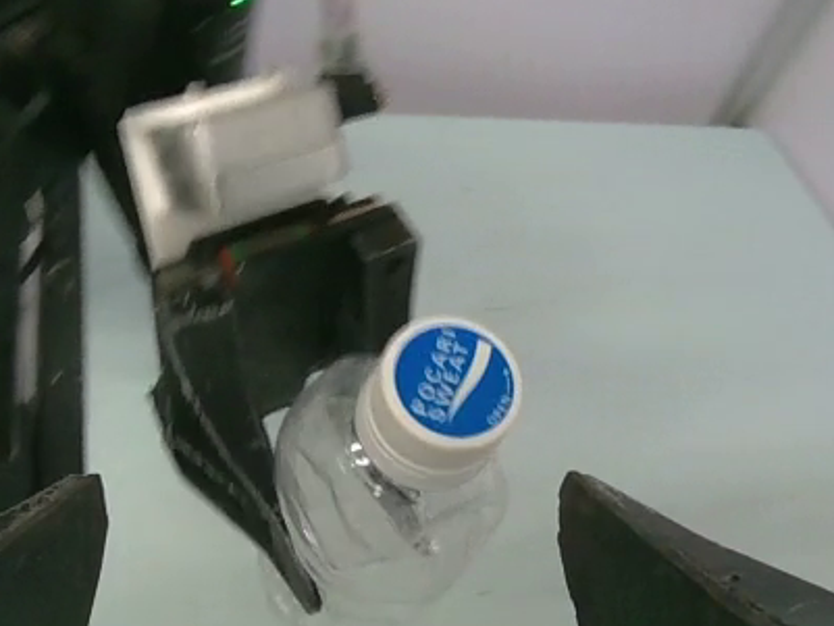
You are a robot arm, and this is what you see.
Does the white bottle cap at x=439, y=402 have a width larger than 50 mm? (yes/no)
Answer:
no
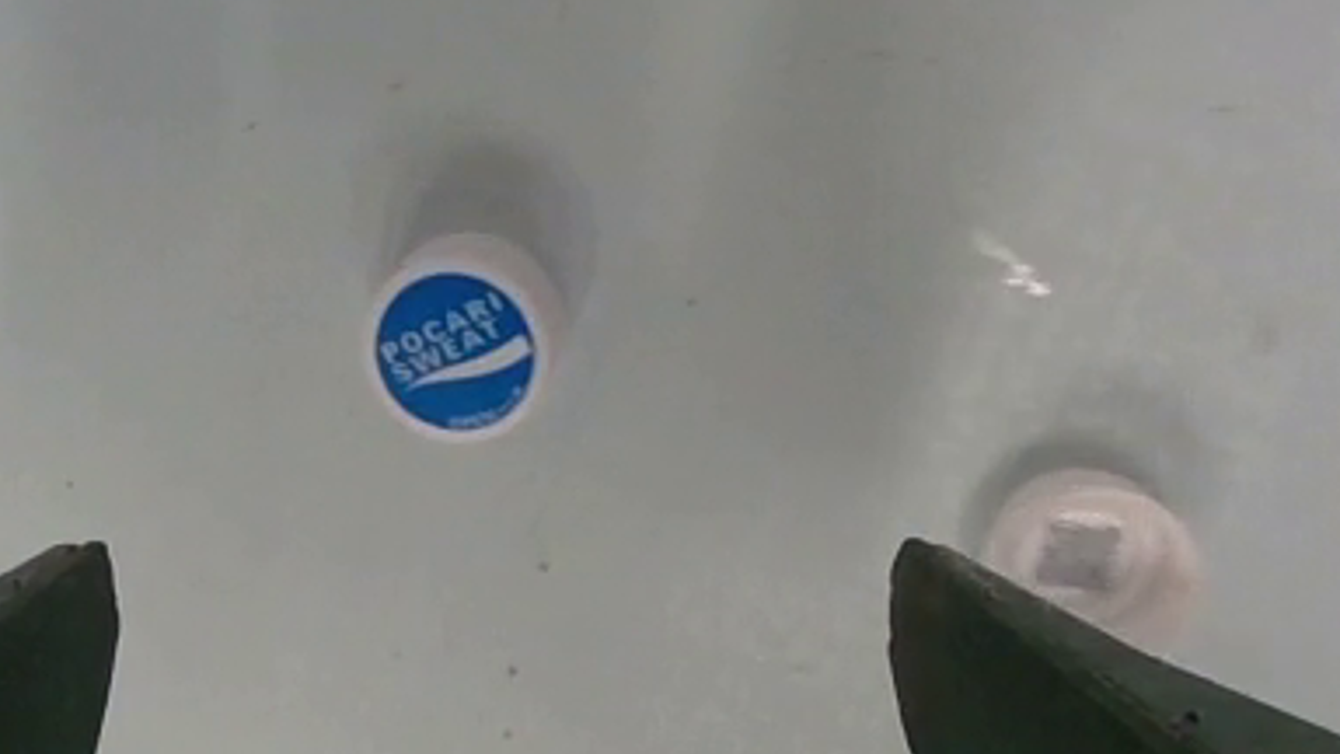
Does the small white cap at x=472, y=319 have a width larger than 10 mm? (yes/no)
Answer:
yes
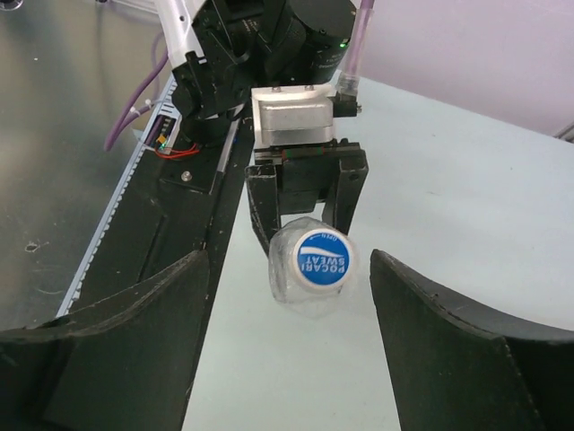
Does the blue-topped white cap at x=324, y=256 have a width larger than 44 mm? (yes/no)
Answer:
no
